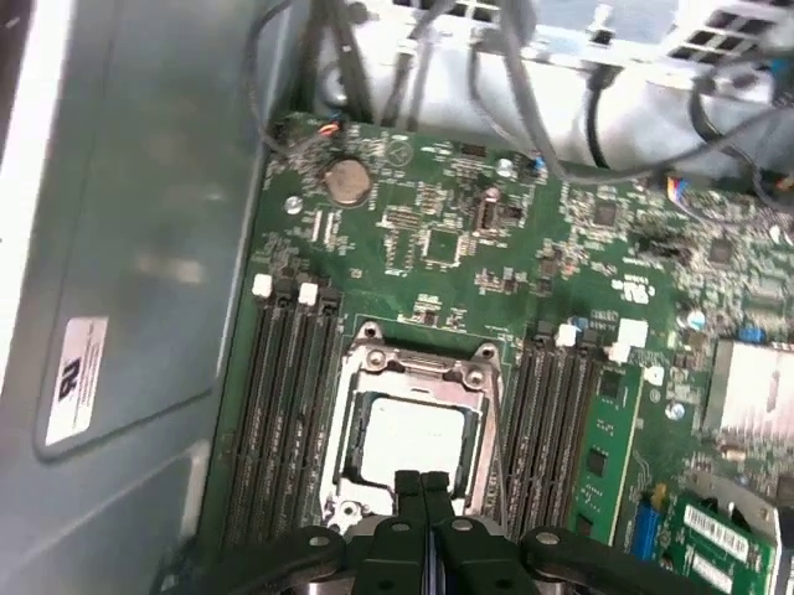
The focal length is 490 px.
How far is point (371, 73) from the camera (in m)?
0.250
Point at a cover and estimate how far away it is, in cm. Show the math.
Pixel: (417, 363)
Edges: (329, 428), (497, 424)
Size in the image = sqrt((497 - 329)^2 + (428 - 424)^2) = 168 px
True size: about 7.8 cm
Distance from the camera = focal length * true size / size in the image = 490 * 7.8 / 168 = 22.8 cm
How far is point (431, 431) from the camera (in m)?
0.223
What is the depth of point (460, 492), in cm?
22.4
